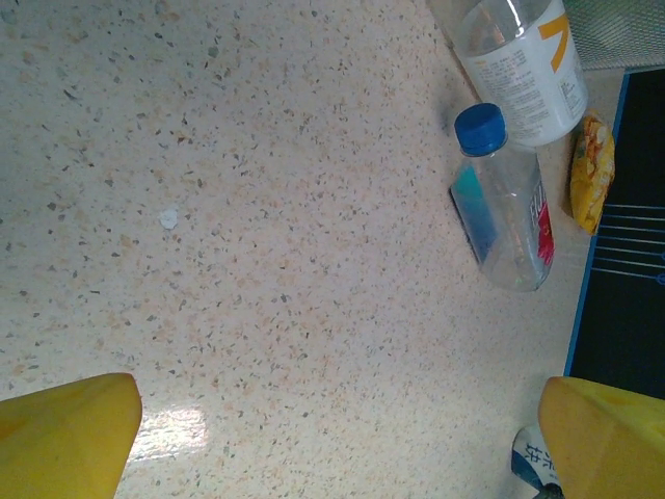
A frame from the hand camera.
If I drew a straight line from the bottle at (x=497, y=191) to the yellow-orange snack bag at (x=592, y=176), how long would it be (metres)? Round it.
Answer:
As the crow flies, the bottle at (x=497, y=191) to the yellow-orange snack bag at (x=592, y=176) is 0.29 metres.
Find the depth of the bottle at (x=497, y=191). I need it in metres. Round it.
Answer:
Along the camera's viewing axis, the bottle at (x=497, y=191) is 0.28 metres out.
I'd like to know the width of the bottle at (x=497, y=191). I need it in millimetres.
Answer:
A gripper closing on the bottle at (x=497, y=191) needs an opening of about 61 millimetres.
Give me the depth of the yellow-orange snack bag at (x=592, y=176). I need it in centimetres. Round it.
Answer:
Measured from the camera, the yellow-orange snack bag at (x=592, y=176) is 48 centimetres away.
